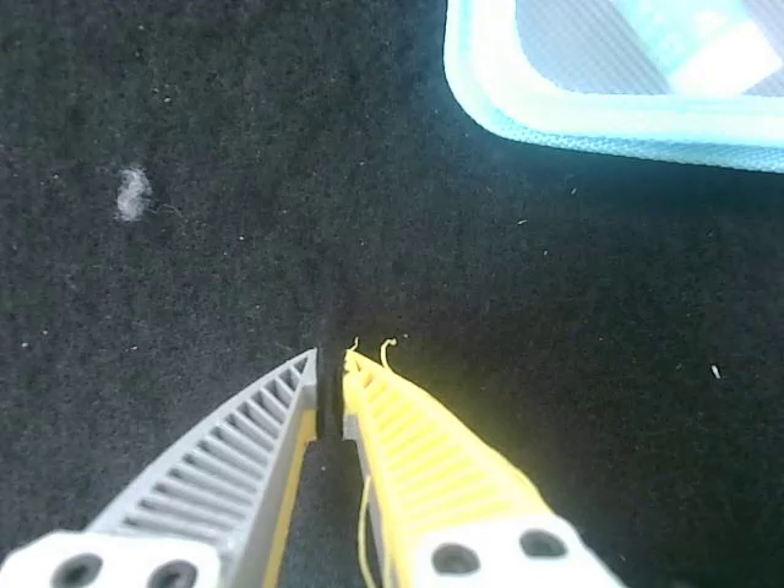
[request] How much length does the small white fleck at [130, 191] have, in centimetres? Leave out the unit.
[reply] 1.9
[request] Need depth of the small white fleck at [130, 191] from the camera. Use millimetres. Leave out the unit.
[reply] 186
